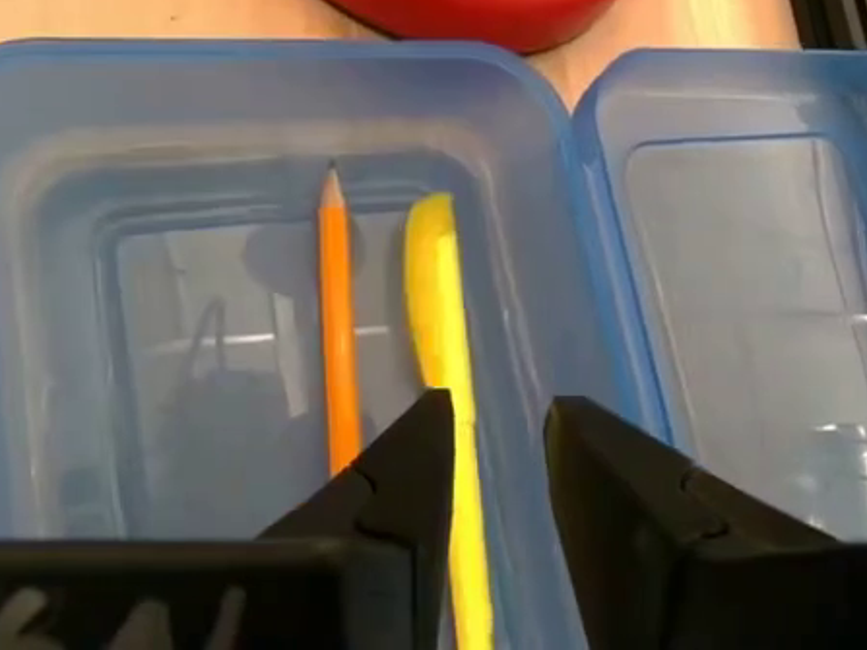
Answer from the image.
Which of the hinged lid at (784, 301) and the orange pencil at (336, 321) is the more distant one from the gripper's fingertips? hinged lid
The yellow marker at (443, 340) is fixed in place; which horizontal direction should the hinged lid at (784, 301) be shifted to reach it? left
